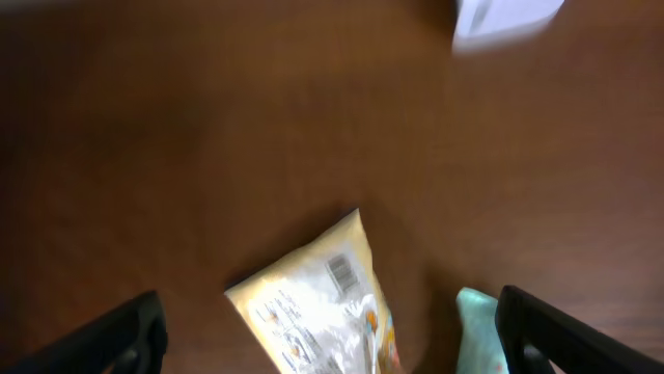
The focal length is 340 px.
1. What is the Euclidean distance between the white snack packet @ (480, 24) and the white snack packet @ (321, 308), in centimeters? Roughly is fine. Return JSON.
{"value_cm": 27}
